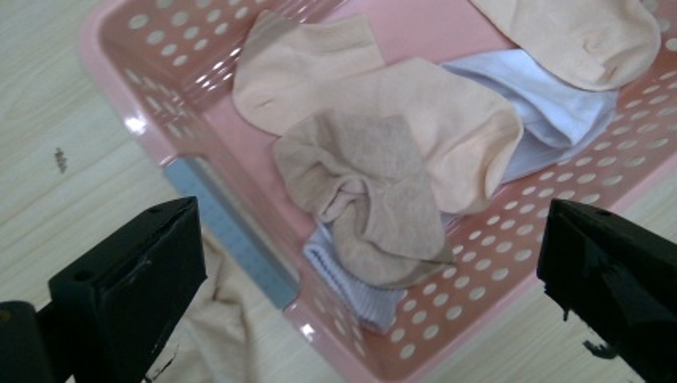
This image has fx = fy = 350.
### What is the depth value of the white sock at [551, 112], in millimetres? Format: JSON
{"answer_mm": 200}

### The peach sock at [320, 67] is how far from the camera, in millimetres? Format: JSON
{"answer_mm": 220}

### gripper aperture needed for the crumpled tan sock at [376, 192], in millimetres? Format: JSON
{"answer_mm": 71}

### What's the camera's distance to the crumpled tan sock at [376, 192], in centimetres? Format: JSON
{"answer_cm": 20.1}

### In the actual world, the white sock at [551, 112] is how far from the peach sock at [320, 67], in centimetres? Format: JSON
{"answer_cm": 14.1}

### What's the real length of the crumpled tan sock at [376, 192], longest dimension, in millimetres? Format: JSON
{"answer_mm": 115}

